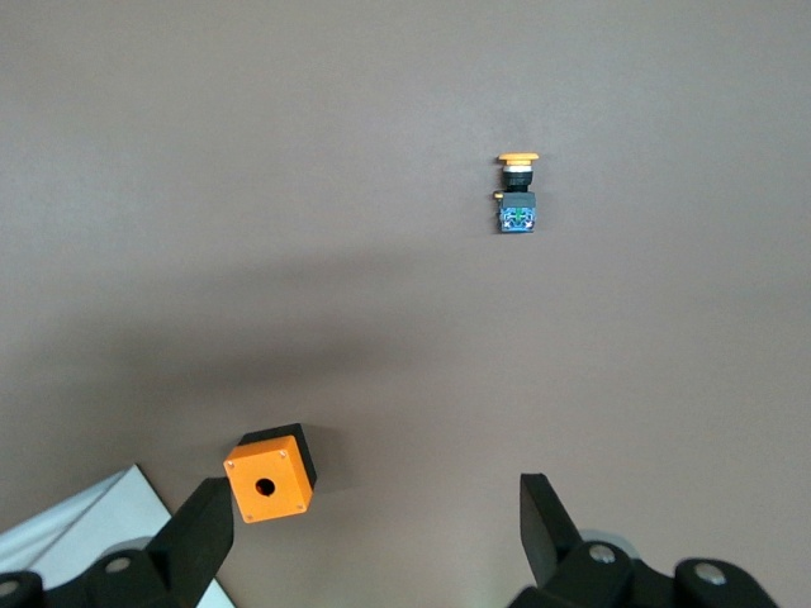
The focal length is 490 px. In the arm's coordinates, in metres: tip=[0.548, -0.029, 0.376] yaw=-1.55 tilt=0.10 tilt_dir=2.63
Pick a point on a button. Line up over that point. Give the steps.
Button: at (516, 195)
Spot straight below the gripper: (413, 289)
Gap right in the image ≈ 0.104 m
Gap up in the image ≈ 0.098 m
Image right, in the arm's axes = (cos(yaw), sin(yaw)) = (cos(-1.55), sin(-1.55)) = (0.021, -1.000)
Image up, in the arm's axes = (-sin(yaw), cos(yaw)) = (1.000, 0.021)
Move = gap right · image right + gap up · image up = 0.104 · (0.021, -1.000) + 0.098 · (1.000, 0.021) = (0.100, -0.102) m
Target = tip + move = (0.548, -0.029) + (0.100, -0.102) = (0.648, -0.131) m
Distance to move = √(0.100² + (-0.102)²) = 0.143 m
Lined up already (within 0.02 m)? 0.143 ≥ 0.02, so no
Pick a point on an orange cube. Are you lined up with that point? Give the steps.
Orange cube: at (269, 476)
Spot straight below the gripper: (413, 289)
Gap right in the image ≈ -0.155 m
Gap up in the image ≈ -0.193 m
Image right, in the arm's axes = (cos(yaw), sin(yaw)) = (cos(-1.55), sin(-1.55)) = (0.021, -1.000)
Image up, in the arm's axes = (-sin(yaw), cos(yaw)) = (1.000, 0.021)
Move = gap right · image right + gap up · image up = -0.155 · (0.021, -1.000) + (-0.193) · (1.000, 0.021) = (-0.196, 0.151) m
Target = tip + move = (0.548, -0.029) + (-0.196, 0.151) = (0.352, 0.122) m
Distance to move = √((-0.196)² + 0.151²) = 0.247 m
Lined up (within 0.02 m)? 0.247 ≥ 0.02, so no
